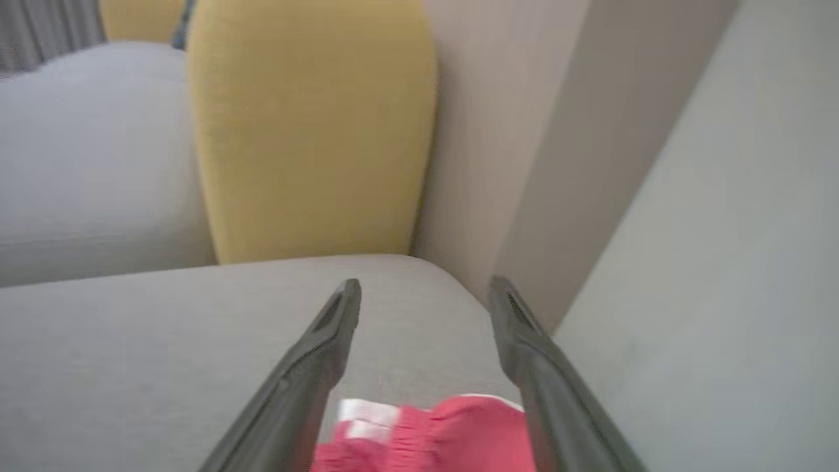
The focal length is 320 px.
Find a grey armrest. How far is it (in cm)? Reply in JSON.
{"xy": [721, 262], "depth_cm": 42.0}
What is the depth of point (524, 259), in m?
0.459
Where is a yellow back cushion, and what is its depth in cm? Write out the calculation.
Position in the image: (308, 124)
Edges: (195, 132), (433, 132)
Apparent size = 433 - 195 = 238 px
Physical size ~ 29.8 cm
Distance = focal length * physical size / apparent size = 320 * 29.8 / 238 = 40.1 cm
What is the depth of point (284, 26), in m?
0.321
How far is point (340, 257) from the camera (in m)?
0.420
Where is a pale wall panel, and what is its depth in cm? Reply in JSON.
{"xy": [524, 144], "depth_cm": 36.4}
